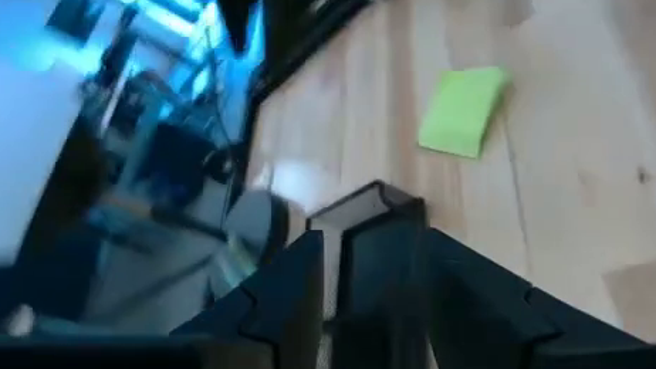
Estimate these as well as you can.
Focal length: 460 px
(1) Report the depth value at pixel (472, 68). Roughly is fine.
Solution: approx. 408 mm
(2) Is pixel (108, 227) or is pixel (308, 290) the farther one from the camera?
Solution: pixel (108, 227)
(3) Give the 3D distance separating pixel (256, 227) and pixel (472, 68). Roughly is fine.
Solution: approx. 316 mm
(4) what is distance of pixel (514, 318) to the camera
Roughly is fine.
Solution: approx. 64 mm
